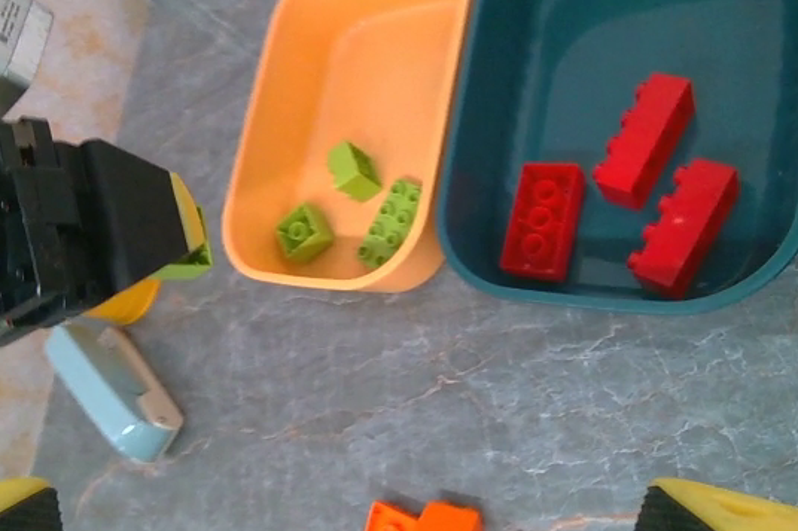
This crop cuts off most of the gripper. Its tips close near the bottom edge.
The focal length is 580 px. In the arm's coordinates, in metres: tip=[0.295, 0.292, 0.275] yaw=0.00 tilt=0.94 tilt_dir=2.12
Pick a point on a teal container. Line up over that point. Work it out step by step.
Teal container: pixel (563, 24)
Spot straight below the gripper: (642, 482)
Offset right in the image ≈ -0.005 m
Offset up in the image ≈ 0.277 m
Image right, in the arm's axes = (cos(yaw), sin(yaw)) = (cos(0.00), sin(0.00)) = (1.000, 0.000)
Image up, in the arm's axes = (-sin(yaw), cos(yaw)) = (0.000, 1.000)
Move = offset right × image right + offset up × image up = -0.005 × (1.000, 0.000) + 0.277 × (0.000, 1.000) = (-0.005, 0.277) m
Goal = tip + move = (0.295, 0.292) + (-0.005, 0.277) = (0.290, 0.569) m
Length of the move = √((-0.005)² + 0.277²) = 0.277 m
Lined up already (within 0.02 m)? 0.277 ≥ 0.02, so no
